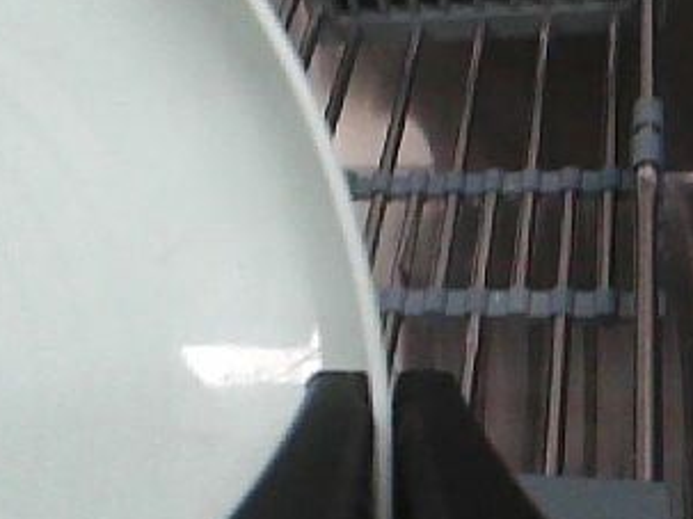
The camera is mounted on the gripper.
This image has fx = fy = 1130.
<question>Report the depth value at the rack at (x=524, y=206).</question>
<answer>17.3 inches.</answer>
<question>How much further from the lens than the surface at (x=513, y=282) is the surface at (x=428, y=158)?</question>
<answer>3.1 inches.</answer>
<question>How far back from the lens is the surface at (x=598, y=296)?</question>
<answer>15.9 inches.</answer>
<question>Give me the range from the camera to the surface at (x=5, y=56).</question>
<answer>6.3 inches.</answer>
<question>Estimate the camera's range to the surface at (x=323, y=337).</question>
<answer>5.7 inches.</answer>
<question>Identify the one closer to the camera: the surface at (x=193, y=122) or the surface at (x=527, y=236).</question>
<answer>The surface at (x=193, y=122).</answer>
